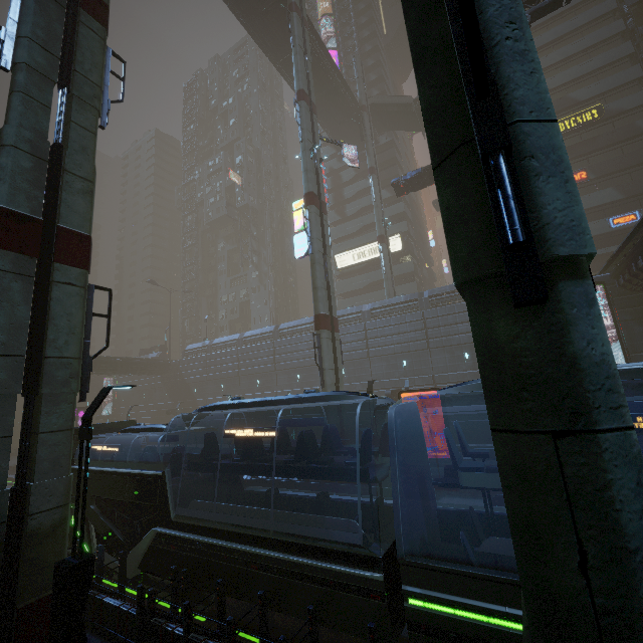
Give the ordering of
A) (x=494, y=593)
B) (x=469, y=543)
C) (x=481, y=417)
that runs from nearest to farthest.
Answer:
(x=494, y=593), (x=469, y=543), (x=481, y=417)

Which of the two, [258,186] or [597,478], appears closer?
[597,478]

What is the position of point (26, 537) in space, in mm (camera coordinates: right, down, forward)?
(-6578, 4807, 7172)

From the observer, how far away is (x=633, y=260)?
1962cm

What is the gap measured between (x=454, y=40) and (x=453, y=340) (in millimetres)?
28848

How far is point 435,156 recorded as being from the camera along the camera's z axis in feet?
7.67

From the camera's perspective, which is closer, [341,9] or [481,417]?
[481,417]

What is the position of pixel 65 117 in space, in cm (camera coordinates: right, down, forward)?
(-792, -633, 996)

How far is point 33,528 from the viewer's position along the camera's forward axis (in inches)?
287

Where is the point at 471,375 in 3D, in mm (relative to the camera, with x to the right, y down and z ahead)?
(12789, 4577, 27375)

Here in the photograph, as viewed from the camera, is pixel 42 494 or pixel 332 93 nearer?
pixel 42 494

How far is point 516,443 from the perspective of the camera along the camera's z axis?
1.81 m

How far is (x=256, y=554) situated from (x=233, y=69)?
314 ft

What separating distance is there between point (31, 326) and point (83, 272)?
6.46ft

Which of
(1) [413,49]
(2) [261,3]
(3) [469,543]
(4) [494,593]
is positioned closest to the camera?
(1) [413,49]

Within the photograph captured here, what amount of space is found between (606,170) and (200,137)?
79968 mm

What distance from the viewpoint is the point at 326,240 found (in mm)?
23375

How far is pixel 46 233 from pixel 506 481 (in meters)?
11.1

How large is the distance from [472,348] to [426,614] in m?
25.2

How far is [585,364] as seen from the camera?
1.70 meters

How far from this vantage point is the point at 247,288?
62.8 meters

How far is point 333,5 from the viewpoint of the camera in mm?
58812

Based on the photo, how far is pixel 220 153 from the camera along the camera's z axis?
68.4m
